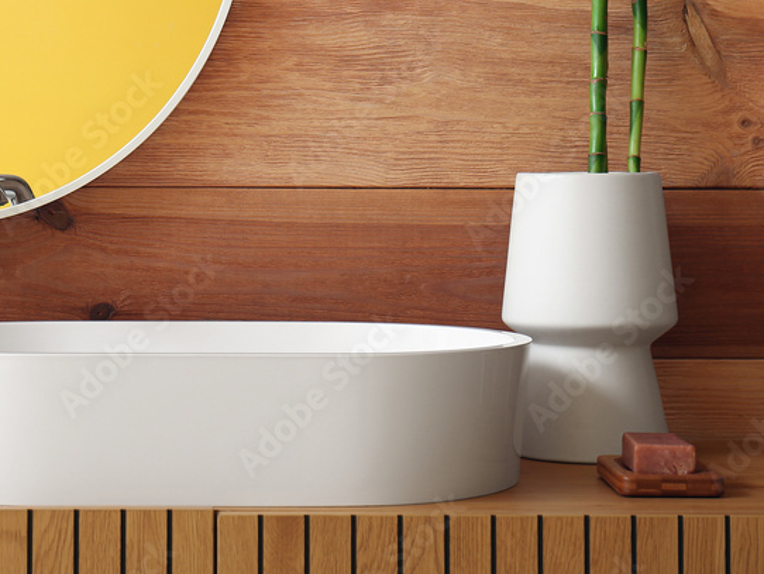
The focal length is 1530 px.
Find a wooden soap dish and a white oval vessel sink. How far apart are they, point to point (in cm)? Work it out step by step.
Wooden soap dish: at (658, 481), depth ≈ 120.7 cm
White oval vessel sink: at (186, 412), depth ≈ 116.7 cm
Difference in the image plane ≈ 37.7 cm
Depth difference = 120.7 - 116.7 = 4.0 cm
Straight-line distance = sqrt(difference in the image plane^2 + depth difference^2) = sqrt(37.7^2 + 4.0^2) = 37.9 cm
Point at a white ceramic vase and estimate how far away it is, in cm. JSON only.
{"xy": [588, 308], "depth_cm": 135.2}
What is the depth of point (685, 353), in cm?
151.7
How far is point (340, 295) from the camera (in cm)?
152.2
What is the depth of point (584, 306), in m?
1.35
